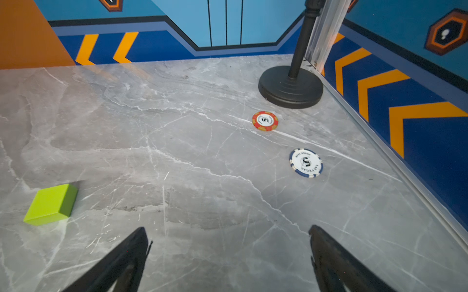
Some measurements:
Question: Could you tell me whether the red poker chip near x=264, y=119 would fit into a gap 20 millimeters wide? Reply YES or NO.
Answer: NO

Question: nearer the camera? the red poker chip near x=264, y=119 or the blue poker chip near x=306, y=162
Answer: blue poker chip

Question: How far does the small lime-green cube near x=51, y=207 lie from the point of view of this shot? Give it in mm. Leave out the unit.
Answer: 162

